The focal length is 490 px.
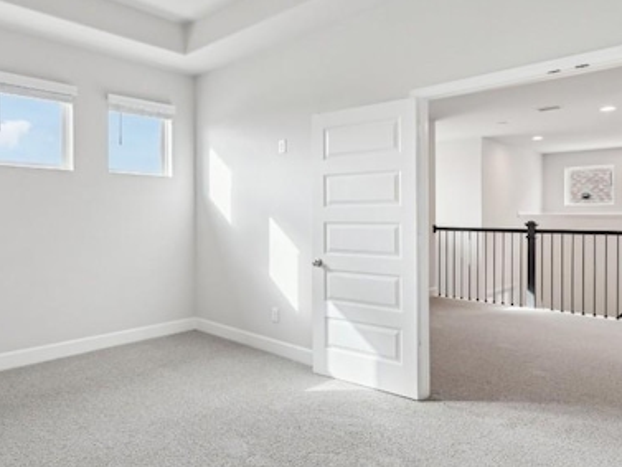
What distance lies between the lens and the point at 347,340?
13.0 feet

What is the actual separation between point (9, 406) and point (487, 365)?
148 inches

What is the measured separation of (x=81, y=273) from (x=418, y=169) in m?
3.06

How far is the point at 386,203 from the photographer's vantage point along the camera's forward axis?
369 centimetres

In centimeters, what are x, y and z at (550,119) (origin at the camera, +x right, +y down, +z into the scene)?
(355, -176, 813)

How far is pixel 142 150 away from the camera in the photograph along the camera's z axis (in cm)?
488

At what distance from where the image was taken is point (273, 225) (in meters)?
4.57

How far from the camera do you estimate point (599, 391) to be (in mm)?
3953

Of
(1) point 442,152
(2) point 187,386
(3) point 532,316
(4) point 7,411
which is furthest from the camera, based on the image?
(1) point 442,152

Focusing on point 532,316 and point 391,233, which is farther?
point 532,316

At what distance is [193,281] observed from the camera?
210 inches

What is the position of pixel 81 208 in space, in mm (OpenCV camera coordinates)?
(-2146, -229, 4268)

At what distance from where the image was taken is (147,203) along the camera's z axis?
191 inches

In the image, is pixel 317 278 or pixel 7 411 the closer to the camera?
pixel 7 411

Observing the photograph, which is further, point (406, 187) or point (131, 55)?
point (131, 55)

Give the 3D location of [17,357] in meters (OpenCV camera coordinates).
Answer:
(-2.49, 1.06, 3.83)

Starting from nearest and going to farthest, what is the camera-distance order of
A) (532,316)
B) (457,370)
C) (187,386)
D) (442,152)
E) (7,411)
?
(7,411), (187,386), (457,370), (532,316), (442,152)

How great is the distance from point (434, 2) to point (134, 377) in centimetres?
355

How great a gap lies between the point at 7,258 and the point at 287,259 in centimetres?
243

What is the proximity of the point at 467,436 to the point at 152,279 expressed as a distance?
321 cm

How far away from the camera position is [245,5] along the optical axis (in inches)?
157

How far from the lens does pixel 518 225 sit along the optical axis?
1118 centimetres

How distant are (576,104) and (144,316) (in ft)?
20.3
